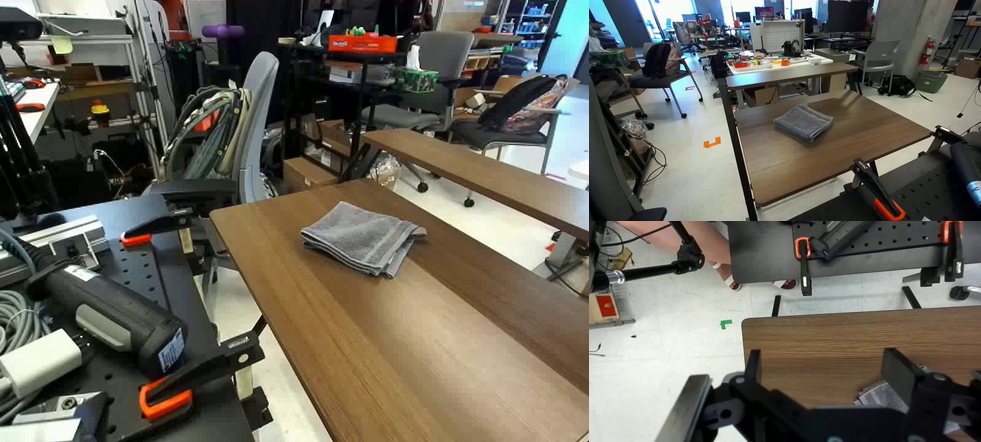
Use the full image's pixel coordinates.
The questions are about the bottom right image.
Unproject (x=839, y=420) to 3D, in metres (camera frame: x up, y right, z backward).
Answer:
(-0.034, 0.021, -0.086)

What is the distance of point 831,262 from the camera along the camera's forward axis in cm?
51.3

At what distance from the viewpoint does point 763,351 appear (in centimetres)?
60.9

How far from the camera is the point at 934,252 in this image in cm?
47.2

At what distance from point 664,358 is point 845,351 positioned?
139.9cm

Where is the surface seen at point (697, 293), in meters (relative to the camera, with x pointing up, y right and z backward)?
(0.255, -0.571, -1.452)

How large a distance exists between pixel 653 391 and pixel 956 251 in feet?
5.978

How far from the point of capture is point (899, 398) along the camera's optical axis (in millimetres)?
548

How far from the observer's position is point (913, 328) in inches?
21.42

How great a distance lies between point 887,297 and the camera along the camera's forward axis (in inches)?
48.73

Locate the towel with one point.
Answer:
[884, 395]

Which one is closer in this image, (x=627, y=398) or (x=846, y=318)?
(x=846, y=318)

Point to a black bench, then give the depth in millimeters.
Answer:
(763, 254), 535 millimeters

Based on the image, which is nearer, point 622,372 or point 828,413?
point 828,413

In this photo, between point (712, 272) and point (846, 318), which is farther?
point (712, 272)

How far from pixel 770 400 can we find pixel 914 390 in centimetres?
8.2

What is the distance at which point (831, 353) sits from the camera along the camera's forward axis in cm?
58.3

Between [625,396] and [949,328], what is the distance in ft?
6.471

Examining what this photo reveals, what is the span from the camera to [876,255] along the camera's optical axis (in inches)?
19.45
